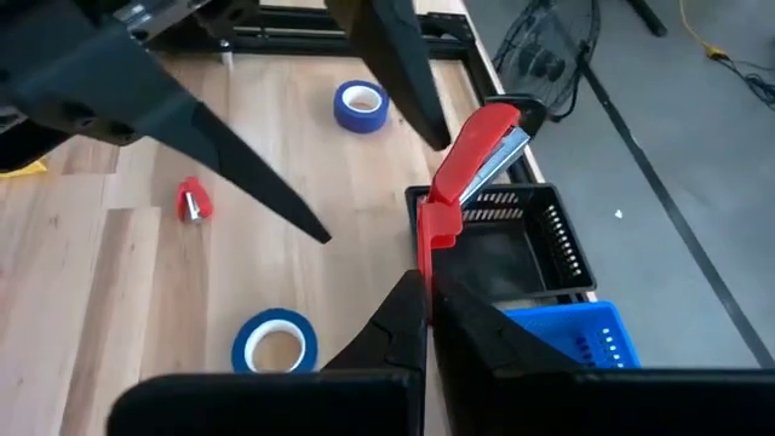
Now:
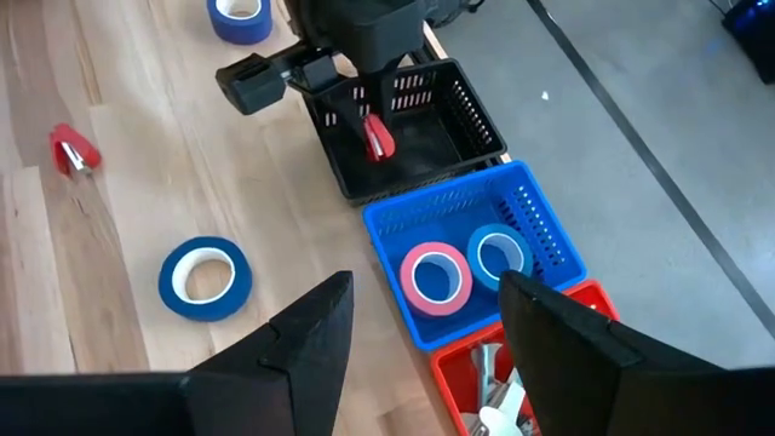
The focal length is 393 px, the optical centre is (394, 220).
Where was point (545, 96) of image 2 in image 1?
[619, 214]
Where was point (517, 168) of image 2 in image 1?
[606, 310]
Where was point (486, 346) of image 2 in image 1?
out of view
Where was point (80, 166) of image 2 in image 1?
[195, 216]
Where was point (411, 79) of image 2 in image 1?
[507, 195]
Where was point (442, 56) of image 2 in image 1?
[540, 180]
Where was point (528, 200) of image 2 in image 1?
[612, 346]
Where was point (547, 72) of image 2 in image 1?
[624, 191]
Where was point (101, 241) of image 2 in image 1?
[192, 289]
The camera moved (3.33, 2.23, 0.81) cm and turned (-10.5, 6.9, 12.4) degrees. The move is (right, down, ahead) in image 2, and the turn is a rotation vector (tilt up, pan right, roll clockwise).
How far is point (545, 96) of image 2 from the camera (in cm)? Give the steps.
In image 1: (619, 214)
Lens distortion: small
Corrected for the turn = (619, 214) rotated by (10.5, -6.9, -12.4) degrees = (552, 102)
Disparity in x = 552 - 545 = 7 px, too small to triangulate
Estimated depth ~ 165.0 cm
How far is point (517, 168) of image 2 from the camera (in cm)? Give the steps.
In image 1: (606, 310)
Lens distortion: small
Corrected for the turn = (606, 310) rotated by (10.5, -6.9, -12.4) degrees = (552, 195)
Disparity in x = 552 - 517 = 35 px
Pixels from centre = 552 - 394 = 158 px
Depth = (focal length * move right - pixels from centre * move ahead) / disparity = (393 * 3.33 - 158 * 0.81) / 35 = (1308.69 - 127.98) / 35 = 1180.71 / 35 = 33.7 cm
